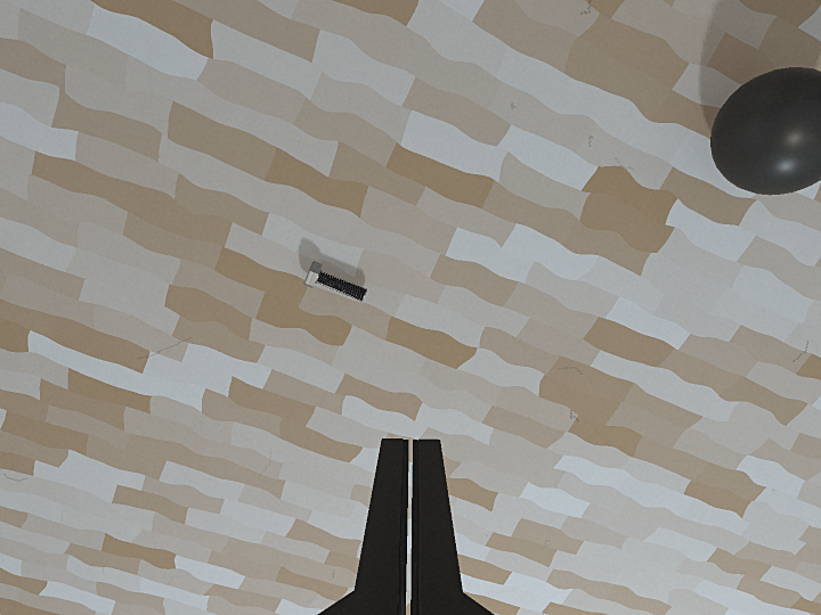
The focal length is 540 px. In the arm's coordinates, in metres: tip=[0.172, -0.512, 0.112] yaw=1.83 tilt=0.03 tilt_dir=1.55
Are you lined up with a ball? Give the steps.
Ball: pixel (771, 132)
Going straight down, the gripper lands at: (405, 301)
Offset right in the picture ≈ 0.109 m
Offset up in the picture ≈ 0.069 m
Picture right, in the arm's axes = (cos(yaw), sin(yaw)) = (cos(1.83), sin(1.83)) = (-0.256, 0.967)
Picture up, in the arm's axes = (-sin(yaw), cos(yaw)) = (-0.967, -0.256)
Move = offset right · picture right + offset up · picture up = 0.109 · (-0.256, 0.967) + 0.069 · (-0.967, -0.256) = (-0.095, 0.088) m
New position = tip + move = (0.172, -0.512) + (-0.095, 0.088) = (0.077, -0.424) m
Length of the move = √((-0.095)² + 0.088²) = 0.129 m
Lined up (within 0.02 m)? 0.129 ≥ 0.02, so no
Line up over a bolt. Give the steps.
Bolt: pixel (333, 283)
Going straight down, the gripper lands at: (405, 301)
Offset right in the picture ≈ -0.027 m
Offset up in the picture ≈ 0.010 m
Picture right, in the arm's axes = (cos(yaw), sin(yaw)) = (cos(1.83), sin(1.83)) = (-0.256, 0.967)
Picture up, in the arm's axes = (-sin(yaw), cos(yaw)) = (-0.967, -0.256)
Move = offset right · picture right + offset up · picture up = -0.027 · (-0.256, 0.967) + 0.010 · (-0.967, -0.256) = (-0.003, -0.029) m
New position = tip + move = (0.172, -0.512) + (-0.003, -0.029) = (0.169, -0.541) m
Length of the move = √((-0.003)² + (-0.029)²) = 0.029 m
Lined up to begin with (within 0.02 m)? 0.029 ≥ 0.02, so no
